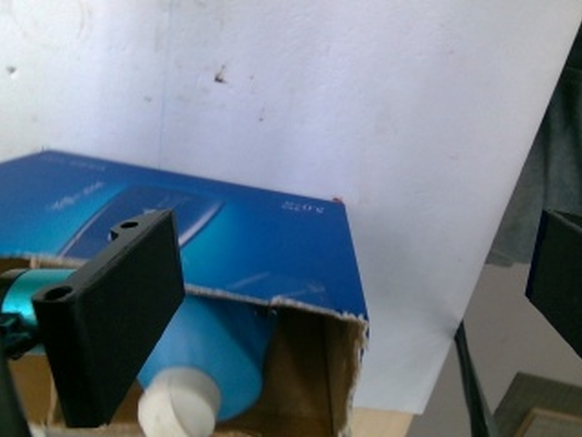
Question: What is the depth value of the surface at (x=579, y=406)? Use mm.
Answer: 1390 mm

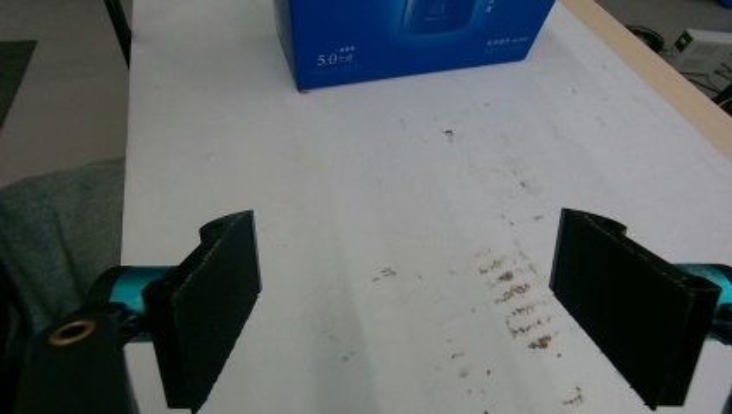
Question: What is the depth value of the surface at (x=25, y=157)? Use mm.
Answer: 1138 mm

